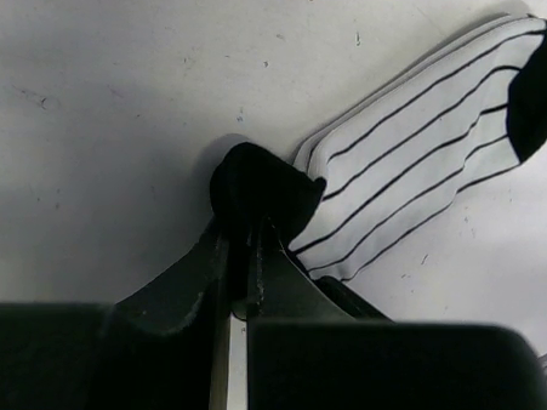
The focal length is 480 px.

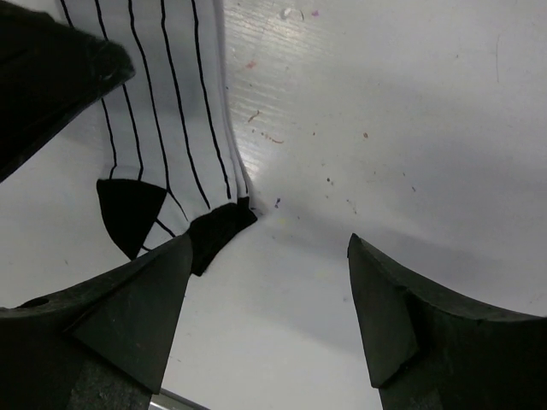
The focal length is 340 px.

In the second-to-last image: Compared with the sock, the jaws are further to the left in the image.
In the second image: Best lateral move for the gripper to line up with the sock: left.
